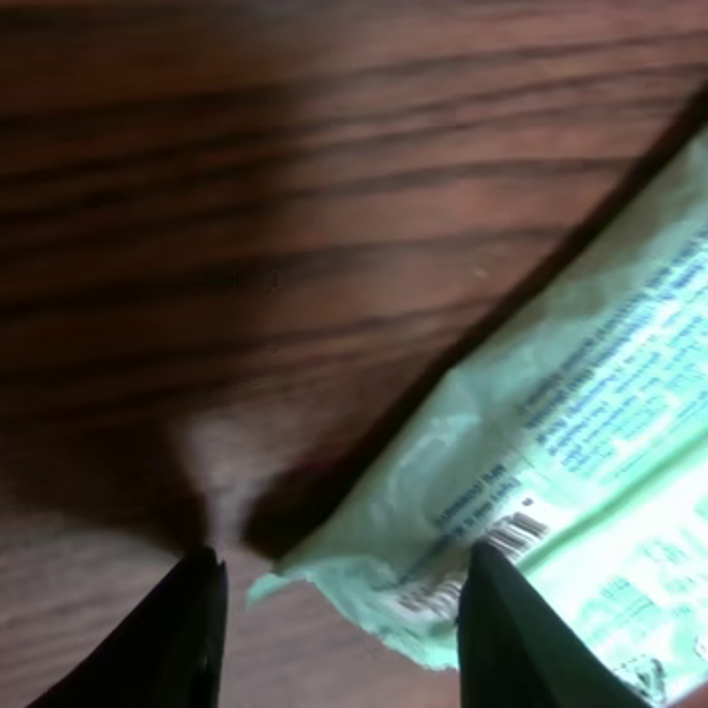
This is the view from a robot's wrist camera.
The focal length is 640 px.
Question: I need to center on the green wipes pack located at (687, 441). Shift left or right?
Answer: right

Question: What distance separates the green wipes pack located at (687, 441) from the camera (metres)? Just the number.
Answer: 0.093

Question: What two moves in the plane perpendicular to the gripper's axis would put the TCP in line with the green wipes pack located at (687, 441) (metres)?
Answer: right: 0.052; up: 0.020

